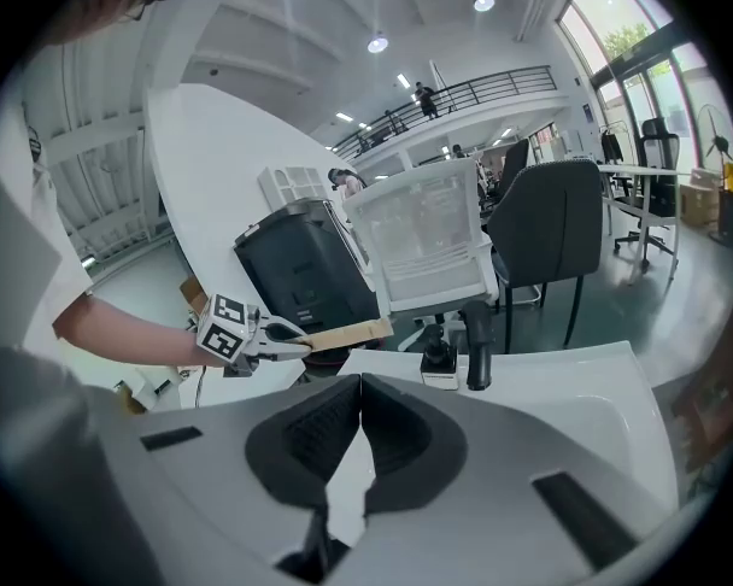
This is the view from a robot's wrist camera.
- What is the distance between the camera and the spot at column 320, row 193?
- 254.4 cm
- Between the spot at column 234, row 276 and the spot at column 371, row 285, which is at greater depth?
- the spot at column 371, row 285
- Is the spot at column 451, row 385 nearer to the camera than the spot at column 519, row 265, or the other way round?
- the spot at column 451, row 385
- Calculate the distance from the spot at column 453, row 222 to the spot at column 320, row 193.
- 256.9 cm
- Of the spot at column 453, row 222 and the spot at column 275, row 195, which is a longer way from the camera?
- the spot at column 275, row 195
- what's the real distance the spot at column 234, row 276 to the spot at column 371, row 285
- 92.9 cm
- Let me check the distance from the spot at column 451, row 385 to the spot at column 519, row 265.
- 49.6 cm
